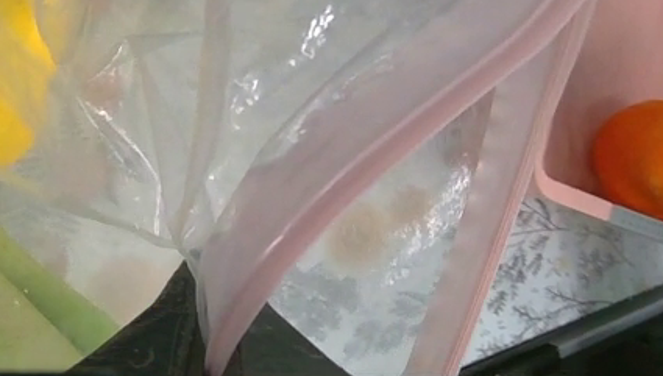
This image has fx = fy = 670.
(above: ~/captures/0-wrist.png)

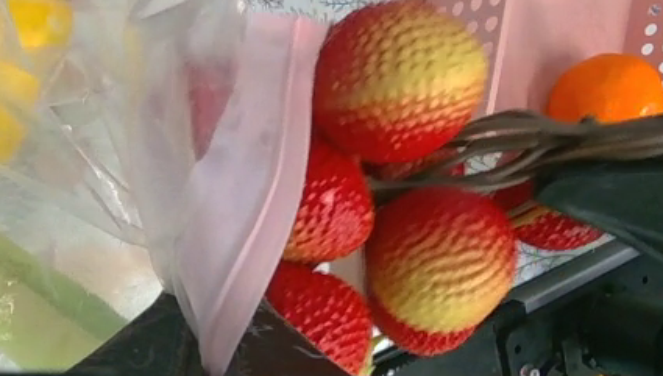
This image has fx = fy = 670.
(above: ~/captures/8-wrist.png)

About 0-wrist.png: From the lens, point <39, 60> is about 30 cm away.
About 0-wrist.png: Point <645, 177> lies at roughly 47 cm from the camera.
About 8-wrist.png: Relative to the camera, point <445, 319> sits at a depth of 17 cm.
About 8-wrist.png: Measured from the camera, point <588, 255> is 55 cm away.
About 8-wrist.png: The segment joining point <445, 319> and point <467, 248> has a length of 2 cm.
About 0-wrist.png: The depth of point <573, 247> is 52 cm.
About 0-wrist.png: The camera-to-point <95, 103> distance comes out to 32 cm.
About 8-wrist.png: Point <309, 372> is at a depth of 8 cm.
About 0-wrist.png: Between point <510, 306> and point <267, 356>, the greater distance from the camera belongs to point <510, 306>.
